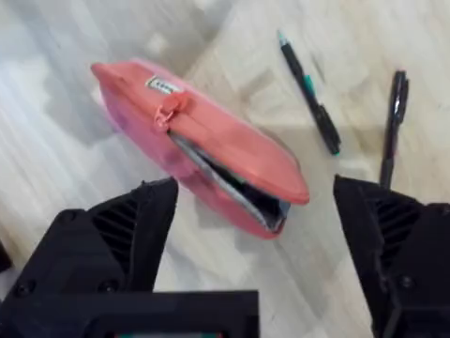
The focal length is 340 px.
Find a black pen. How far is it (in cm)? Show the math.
Position in the image: (327, 130)
Endpoints: (278, 32), (338, 152)
Size in pixels = √((338 − 278)² + (152 − 32)²) = 134 px
Real size ≈ 14.3 cm
Depth = focal length × real size ÷ size in pixels = 340 × 14.3 ÷ 134 = 36.3 cm
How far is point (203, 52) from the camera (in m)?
0.367
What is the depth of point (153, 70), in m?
0.339
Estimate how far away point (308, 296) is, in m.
0.401
